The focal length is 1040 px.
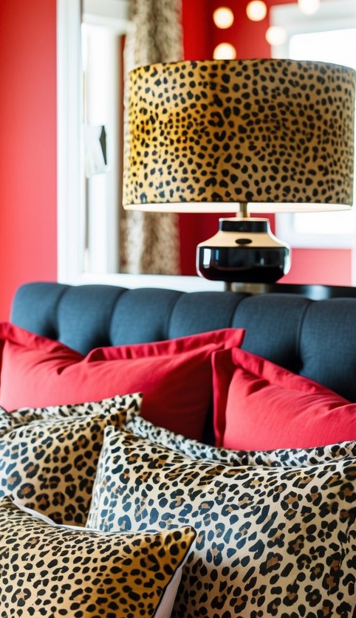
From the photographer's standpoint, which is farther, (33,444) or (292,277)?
(292,277)

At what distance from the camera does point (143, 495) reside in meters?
1.61

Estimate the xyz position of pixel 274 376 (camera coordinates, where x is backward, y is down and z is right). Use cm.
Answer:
(-196, 13, 18)

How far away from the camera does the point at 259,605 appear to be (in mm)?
1450

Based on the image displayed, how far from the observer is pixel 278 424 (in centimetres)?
177

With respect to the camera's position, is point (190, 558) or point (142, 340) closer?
point (190, 558)

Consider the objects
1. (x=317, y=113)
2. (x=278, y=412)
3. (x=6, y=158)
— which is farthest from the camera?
(x=6, y=158)

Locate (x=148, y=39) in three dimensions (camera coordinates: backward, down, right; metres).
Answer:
(-2.88, -0.75, -0.08)

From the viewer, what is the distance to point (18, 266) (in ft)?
11.4

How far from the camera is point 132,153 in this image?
7.42 feet

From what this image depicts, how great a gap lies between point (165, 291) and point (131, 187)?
0.28 m

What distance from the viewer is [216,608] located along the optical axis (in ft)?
4.86

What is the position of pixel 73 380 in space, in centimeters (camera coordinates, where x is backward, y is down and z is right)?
(-213, 15, -22)

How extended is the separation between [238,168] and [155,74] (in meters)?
0.29

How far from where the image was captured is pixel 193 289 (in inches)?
112

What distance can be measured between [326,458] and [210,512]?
199 millimetres

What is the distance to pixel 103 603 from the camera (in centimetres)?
142

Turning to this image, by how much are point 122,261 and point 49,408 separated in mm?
1053

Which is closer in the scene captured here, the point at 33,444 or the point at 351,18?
the point at 33,444

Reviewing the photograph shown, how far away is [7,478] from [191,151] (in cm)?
76

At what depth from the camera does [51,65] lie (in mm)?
3295

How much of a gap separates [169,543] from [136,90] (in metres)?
1.13

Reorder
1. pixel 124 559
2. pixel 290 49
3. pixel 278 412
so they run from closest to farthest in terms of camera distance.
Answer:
pixel 124 559 < pixel 278 412 < pixel 290 49
